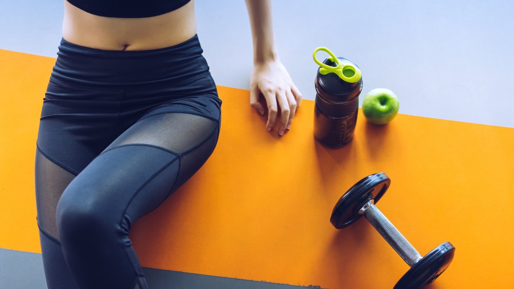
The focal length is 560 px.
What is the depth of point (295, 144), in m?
1.28
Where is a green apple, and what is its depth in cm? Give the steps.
Location: (380, 106)
Edge pixels: (365, 116), (396, 95)
Apparent size = sqrt((396 - 365)^2 + (116 - 95)^2) = 37 px
Physical size ≈ 8.2 cm
Depth = focal length * physical size / apparent size = 560 * 8.2 / 37 = 124.1 cm
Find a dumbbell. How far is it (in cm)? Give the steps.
Location: (392, 236)
Edge pixels: (348, 190), (438, 276)
Apparent size = sqrt((438 - 348)^2 + (276 - 190)^2) = 124 px
Physical size ≈ 24.0 cm
Depth = focal length * physical size / apparent size = 560 * 24.0 / 124 = 108.4 cm
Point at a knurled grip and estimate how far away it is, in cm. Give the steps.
Location: (391, 234)
Edge pixels: (364, 205), (416, 262)
Apparent size = sqrt((416 - 364)^2 + (262 - 205)^2) = 77 px
Physical size ≈ 14.8 cm
Depth = focal length * physical size / apparent size = 560 * 14.8 / 77 = 107.6 cm
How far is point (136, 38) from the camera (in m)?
1.10
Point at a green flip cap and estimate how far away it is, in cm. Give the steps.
Location: (341, 68)
Edge pixels: (312, 53), (360, 78)
Apparent size = sqrt((360 - 312)^2 + (78 - 53)^2) = 54 px
Physical size ≈ 10.2 cm
Depth = focal length * physical size / apparent size = 560 * 10.2 / 54 = 105.8 cm
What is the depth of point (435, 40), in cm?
144.0
